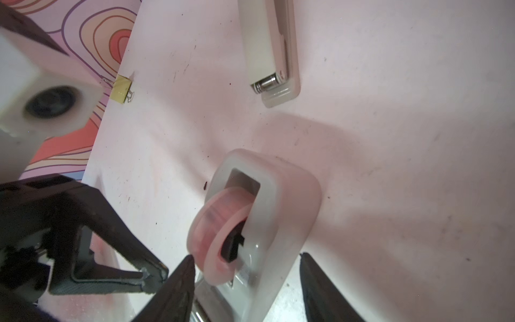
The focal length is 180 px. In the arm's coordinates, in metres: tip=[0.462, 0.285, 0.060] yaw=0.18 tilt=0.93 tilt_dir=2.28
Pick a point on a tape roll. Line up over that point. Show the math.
Tape roll: pixel (226, 209)
Spot straight below the gripper: (255, 262)
Error right in the image ≈ -0.014 m
Error up in the image ≈ 0.026 m
Image right, in the arm's axes = (cos(yaw), sin(yaw)) = (cos(0.18), sin(0.18)) = (0.984, 0.179)
Image up, in the arm's axes = (-sin(yaw), cos(yaw)) = (-0.179, 0.984)
Move = error right · image right + error up · image up = -0.014 · (0.984, 0.179) + 0.026 · (-0.179, 0.984) = (-0.018, 0.023) m
Target = tip + move = (0.462, 0.285) + (-0.018, 0.023) = (0.444, 0.308) m
Distance to move = √((-0.018)² + 0.023²) = 0.029 m
Lined up before moving (within 0.02 m)? 0.029 ≥ 0.02, so no
